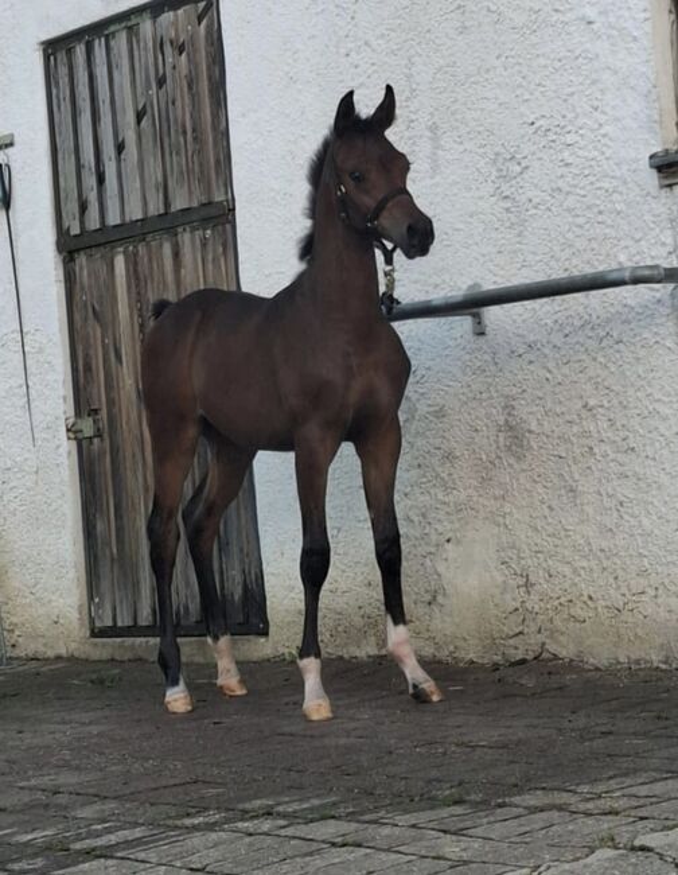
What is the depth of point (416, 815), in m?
5.039
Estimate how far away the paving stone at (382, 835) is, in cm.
477.7
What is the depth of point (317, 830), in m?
4.945
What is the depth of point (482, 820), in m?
4.898
